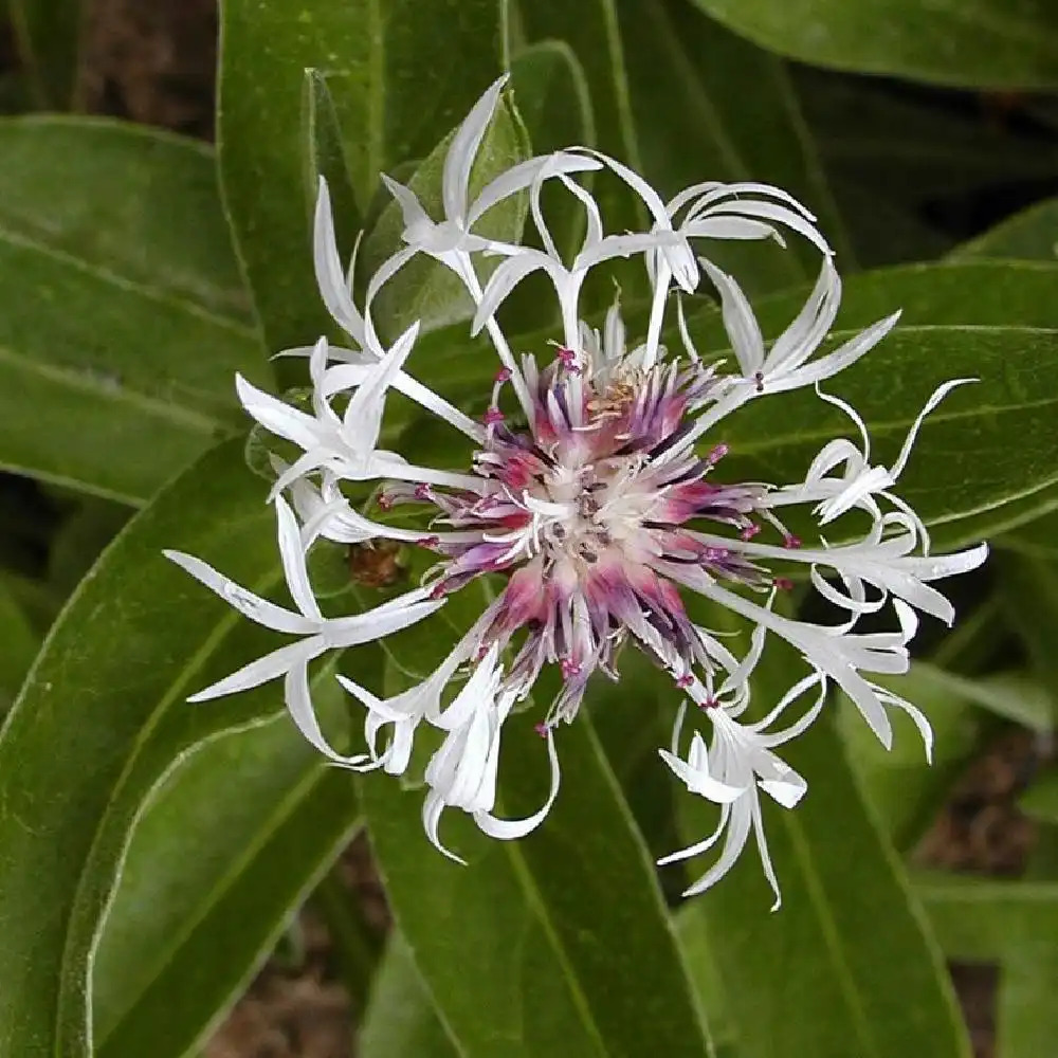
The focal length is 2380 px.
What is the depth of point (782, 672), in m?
0.224
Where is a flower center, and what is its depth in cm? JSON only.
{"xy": [588, 509], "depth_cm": 16.9}
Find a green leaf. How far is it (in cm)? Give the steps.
Pixel: (425, 273)
Edges: (383, 336), (516, 112)
Size in the image = √((516 − 383)² + (336 − 112)²) = 261 px
True size ≈ 1.9 cm
Distance from the camera = focal length × true size / size in the image = 2380 × 1.9 / 261 = 17.3 cm
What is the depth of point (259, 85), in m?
0.196
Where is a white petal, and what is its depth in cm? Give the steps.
Pixel: (333, 270)
Edges: (321, 177), (361, 344)
Size in the image = √((361 − 321)² + (344 − 177)²) = 172 px
True size ≈ 1.1 cm
Distance from the camera = focal length × true size / size in the image = 2380 × 1.1 / 172 = 15.2 cm
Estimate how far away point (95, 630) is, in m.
0.184
